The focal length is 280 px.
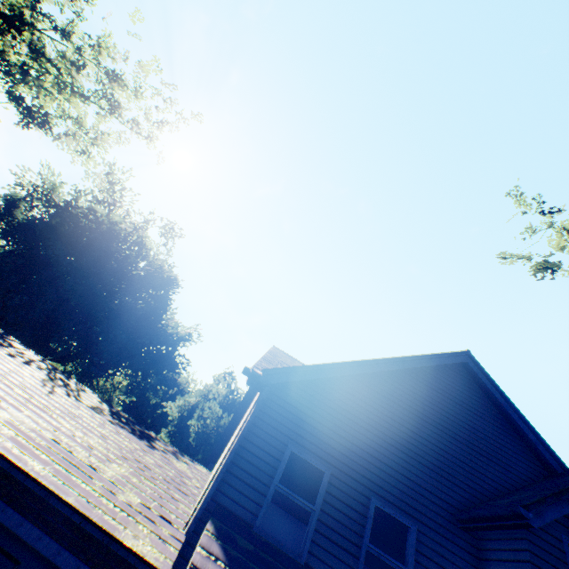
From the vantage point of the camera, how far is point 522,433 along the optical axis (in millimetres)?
7828

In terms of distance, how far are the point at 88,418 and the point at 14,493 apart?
281 centimetres

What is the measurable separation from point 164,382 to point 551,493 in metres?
71.8

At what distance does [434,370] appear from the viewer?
8.80 meters

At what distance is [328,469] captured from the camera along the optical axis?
238 inches

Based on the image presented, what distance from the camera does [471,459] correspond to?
23.7 ft

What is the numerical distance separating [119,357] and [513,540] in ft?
128

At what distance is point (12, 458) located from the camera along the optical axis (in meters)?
3.82

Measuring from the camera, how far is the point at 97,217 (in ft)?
99.1

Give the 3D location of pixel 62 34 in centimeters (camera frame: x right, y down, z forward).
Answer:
(-918, -1036, 1177)

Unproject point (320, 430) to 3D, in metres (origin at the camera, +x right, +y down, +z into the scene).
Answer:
(0.83, 3.38, 6.58)

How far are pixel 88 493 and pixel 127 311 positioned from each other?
3492cm

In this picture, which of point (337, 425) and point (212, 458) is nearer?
point (337, 425)

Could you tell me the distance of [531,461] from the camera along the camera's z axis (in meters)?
7.68

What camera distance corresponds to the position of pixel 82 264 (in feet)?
101

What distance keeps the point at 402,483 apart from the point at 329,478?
176cm

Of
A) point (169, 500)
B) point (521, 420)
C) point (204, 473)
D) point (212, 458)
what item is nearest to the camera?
point (169, 500)

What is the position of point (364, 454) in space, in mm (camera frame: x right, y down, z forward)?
(1843, 3899, 6516)

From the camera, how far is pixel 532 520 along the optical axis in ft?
16.3

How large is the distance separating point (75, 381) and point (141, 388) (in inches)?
1140

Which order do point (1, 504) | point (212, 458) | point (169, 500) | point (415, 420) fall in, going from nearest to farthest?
point (1, 504)
point (169, 500)
point (415, 420)
point (212, 458)

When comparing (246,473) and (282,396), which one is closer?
(246,473)

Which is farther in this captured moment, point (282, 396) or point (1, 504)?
point (282, 396)
